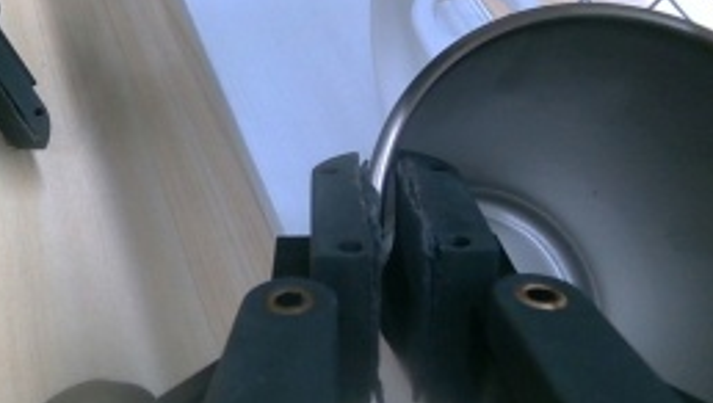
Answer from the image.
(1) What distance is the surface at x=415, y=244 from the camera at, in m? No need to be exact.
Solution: 0.09 metres
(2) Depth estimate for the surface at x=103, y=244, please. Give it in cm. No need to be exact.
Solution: 20 centimetres
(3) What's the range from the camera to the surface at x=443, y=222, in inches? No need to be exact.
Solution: 3 inches
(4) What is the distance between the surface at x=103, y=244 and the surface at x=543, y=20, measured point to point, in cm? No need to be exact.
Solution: 15 centimetres
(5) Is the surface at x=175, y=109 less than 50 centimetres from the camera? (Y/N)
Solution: Y
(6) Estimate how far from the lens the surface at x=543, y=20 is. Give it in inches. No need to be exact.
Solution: 5 inches
